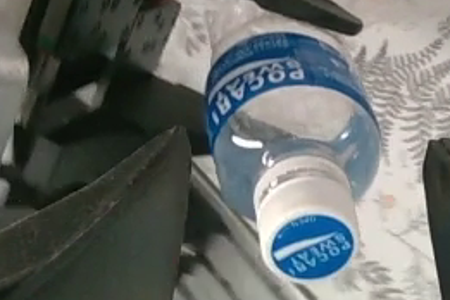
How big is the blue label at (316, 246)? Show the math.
Physical span ≈ 2.4 cm
Edge pixels: (274, 260), (353, 234)
Span in the image = sqrt((353 - 274)^2 + (260 - 234)^2) = 83 px
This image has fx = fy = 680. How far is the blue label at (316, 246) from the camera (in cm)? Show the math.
Depth = focal length * physical span / span in the image = 680 * 2.4 / 83 = 19.7 cm
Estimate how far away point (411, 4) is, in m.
0.521
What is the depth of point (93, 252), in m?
0.085
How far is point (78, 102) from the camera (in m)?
0.273
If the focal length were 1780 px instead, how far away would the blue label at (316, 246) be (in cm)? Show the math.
Depth = focal length * physical span / span in the image = 1780 * 2.4 / 83 = 51.5 cm
